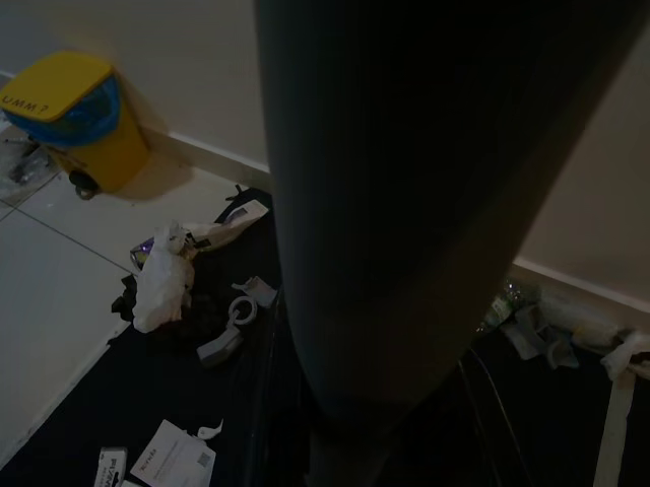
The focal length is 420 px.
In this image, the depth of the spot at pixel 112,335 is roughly 25.8in.
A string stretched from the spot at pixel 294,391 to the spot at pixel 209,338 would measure 23.4in.
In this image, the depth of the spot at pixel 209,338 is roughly 24.4in.
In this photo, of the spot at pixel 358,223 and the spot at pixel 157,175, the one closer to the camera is the spot at pixel 358,223.
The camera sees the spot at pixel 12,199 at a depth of 33.7in.
